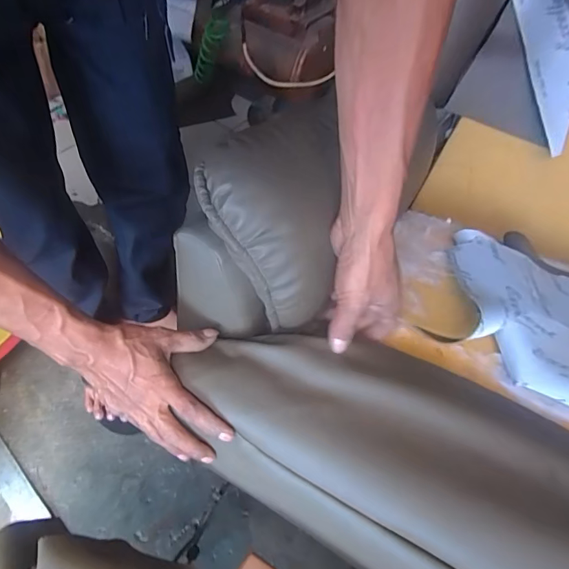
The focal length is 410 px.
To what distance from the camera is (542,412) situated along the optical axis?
0.47 metres

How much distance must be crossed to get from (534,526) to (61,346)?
1.482 feet

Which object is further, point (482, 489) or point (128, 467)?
point (128, 467)

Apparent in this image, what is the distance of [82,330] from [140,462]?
19.16 inches

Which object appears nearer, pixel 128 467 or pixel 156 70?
pixel 156 70

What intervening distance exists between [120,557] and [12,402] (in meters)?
0.58

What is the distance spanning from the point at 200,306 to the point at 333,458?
211 millimetres

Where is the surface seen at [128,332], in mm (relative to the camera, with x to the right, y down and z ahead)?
(-159, 49, 387)

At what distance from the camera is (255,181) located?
39.5cm

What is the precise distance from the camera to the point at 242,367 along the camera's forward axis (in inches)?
16.57

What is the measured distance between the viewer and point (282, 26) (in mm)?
1205

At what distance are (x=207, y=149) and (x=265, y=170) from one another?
109.0 centimetres

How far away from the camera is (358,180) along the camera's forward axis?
0.38m

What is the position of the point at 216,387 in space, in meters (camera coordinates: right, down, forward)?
(-0.071, 0.107, 0.401)

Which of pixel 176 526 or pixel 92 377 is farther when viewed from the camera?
pixel 176 526

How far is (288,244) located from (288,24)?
1.04 m

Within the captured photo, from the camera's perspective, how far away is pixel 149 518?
67.2 centimetres

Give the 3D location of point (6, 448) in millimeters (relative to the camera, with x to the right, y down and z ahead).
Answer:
(-540, 320, 681)

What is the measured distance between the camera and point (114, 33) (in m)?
0.49

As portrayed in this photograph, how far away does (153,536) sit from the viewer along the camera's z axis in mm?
655

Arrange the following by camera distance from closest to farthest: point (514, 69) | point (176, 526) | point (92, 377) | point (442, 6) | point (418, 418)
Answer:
point (442, 6)
point (92, 377)
point (418, 418)
point (176, 526)
point (514, 69)

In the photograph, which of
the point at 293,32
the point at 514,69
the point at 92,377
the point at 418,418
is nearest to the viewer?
the point at 92,377

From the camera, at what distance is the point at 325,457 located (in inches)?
15.17
